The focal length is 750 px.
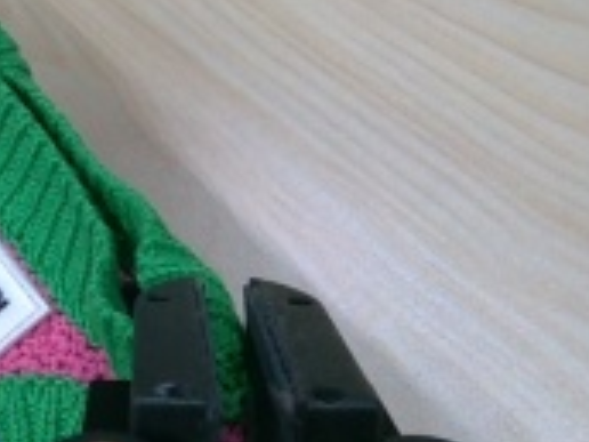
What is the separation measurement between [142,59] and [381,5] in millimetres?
80

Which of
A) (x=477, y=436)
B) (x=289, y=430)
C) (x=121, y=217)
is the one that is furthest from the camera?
(x=477, y=436)

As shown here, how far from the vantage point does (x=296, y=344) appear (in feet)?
0.287

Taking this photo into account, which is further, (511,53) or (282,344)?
(511,53)

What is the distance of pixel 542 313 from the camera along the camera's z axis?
7.65 inches

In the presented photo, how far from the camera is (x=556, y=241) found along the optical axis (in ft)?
0.672

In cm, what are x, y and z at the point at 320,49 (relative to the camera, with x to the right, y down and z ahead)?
(0.7, -5.4, 24.9)

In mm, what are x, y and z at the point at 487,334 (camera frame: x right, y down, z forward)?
(46, 28, 192)

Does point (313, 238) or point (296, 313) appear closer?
point (296, 313)

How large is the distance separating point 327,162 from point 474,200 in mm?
41

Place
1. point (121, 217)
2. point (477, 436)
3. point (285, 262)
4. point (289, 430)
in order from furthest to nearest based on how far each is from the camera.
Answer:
point (285, 262)
point (477, 436)
point (121, 217)
point (289, 430)

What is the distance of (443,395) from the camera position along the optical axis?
18.4 centimetres

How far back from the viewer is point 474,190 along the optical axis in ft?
0.706

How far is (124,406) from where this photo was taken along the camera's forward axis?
82 millimetres

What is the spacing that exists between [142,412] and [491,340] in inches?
5.30

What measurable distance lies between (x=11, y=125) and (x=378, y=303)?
105 millimetres

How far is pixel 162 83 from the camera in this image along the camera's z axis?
0.247m

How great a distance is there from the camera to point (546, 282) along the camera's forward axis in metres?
0.199

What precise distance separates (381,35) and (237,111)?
51 millimetres

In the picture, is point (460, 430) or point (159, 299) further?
point (460, 430)

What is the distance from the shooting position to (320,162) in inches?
8.85

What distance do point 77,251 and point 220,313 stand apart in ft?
0.090

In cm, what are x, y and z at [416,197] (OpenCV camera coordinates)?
(3.2, -0.6, 21.6)
